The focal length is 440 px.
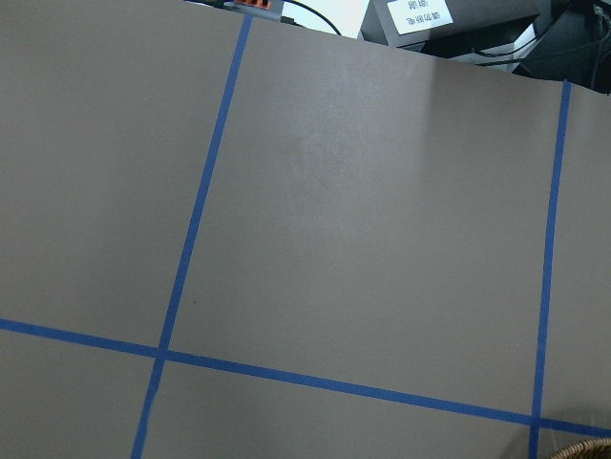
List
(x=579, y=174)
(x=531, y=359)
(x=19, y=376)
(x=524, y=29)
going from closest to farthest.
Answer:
(x=19, y=376) → (x=531, y=359) → (x=579, y=174) → (x=524, y=29)

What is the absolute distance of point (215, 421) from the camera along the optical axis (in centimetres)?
44.2

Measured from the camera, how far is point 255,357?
45.6 cm

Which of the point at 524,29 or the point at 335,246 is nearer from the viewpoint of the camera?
the point at 335,246

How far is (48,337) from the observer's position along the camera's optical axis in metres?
0.443

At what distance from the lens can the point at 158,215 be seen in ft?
1.560

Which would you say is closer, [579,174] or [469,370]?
[469,370]

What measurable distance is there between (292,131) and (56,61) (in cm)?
27.9

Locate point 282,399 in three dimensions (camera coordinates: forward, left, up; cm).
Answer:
(45.1, 2.4, -17.5)

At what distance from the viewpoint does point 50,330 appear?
0.445 metres

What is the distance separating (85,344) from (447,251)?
0.396m

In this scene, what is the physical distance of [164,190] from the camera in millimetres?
481

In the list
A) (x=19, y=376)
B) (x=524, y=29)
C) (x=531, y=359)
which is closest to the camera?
(x=19, y=376)

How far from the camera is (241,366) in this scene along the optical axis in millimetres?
454

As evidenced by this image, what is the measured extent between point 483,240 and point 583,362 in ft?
0.561

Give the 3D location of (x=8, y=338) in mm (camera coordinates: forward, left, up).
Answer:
(440, 299, -111)

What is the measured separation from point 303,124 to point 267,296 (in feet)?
0.656

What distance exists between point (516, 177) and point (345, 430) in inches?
13.59

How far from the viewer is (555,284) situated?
49.8 centimetres

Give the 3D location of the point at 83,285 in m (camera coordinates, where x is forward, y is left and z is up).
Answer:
(0.456, 0.230, -0.060)

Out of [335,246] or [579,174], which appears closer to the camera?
[335,246]

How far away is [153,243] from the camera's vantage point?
18.48 inches

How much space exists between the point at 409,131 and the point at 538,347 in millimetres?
281
